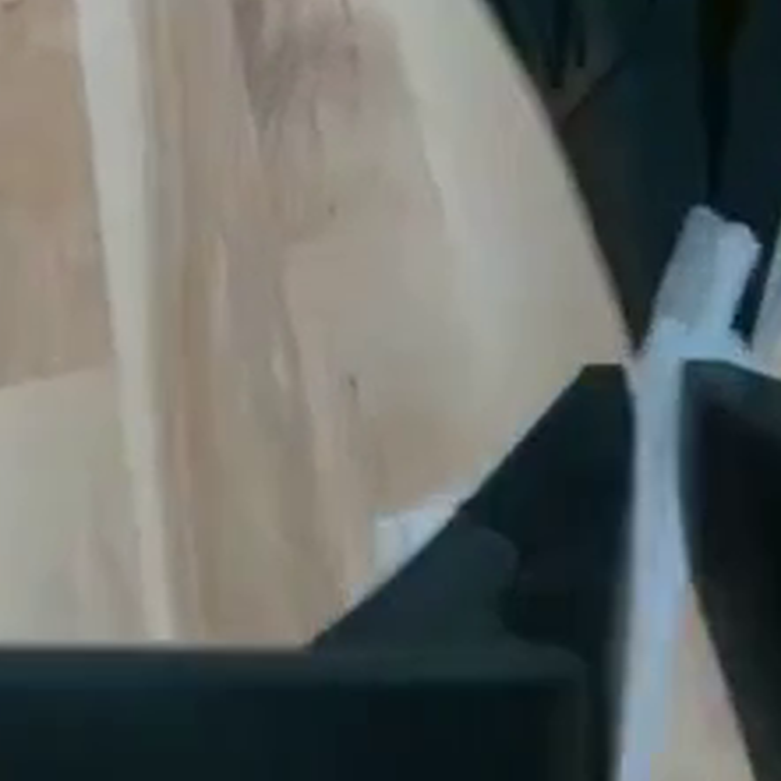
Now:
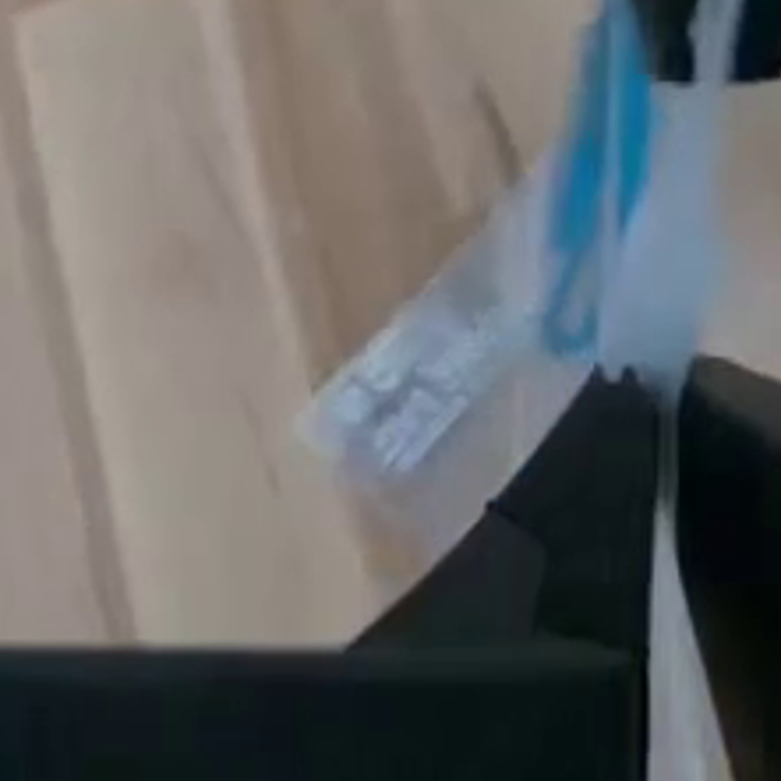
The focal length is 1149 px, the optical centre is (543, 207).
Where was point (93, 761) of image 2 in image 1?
on the gripper
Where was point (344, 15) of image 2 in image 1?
[267, 428]
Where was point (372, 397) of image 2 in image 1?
out of view
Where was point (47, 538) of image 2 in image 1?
out of view
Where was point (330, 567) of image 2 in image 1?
out of view
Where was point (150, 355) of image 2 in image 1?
hidden
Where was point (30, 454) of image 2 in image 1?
out of view
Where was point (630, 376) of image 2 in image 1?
on the gripper
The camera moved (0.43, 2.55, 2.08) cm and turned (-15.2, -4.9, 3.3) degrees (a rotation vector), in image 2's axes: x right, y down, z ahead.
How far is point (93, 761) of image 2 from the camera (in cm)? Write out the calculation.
Match in image 1: it moves with the camera, so can't triangulate
Depth ≈ 3.6 cm
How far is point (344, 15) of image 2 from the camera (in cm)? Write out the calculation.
Match in image 1: (267, 428)
Lens distortion: small
With the camera's turn undone = (267, 428) rotated by (15.2, 4.9, -3.3) degrees = (377, 131)
Parallax in y = 131 - 15 = 116 px
Pixels from centre = 131 - 207 = -76 px
Depth = (focal length × move down - pixels from centre × move ahead) / parallax = (1149 × 2.55 - (-76) × 2.08) / 116 = (2929.95 - (-158.08)) / 116 = 3088.03 / 116 = 26.6 cm
